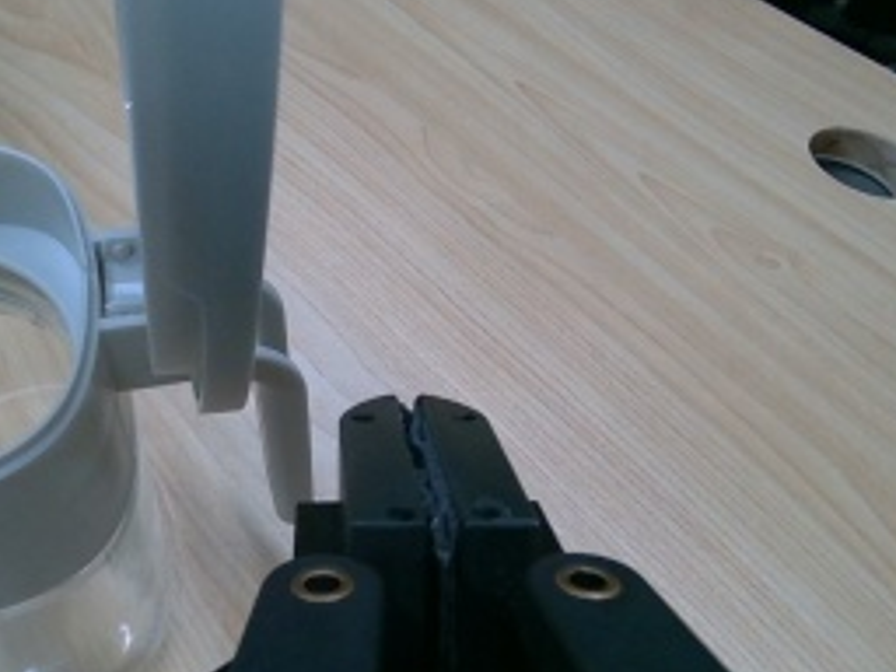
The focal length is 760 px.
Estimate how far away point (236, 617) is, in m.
0.193
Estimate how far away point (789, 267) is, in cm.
28.9
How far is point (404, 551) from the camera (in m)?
0.082
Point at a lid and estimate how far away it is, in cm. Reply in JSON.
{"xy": [201, 29], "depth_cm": 6.9}
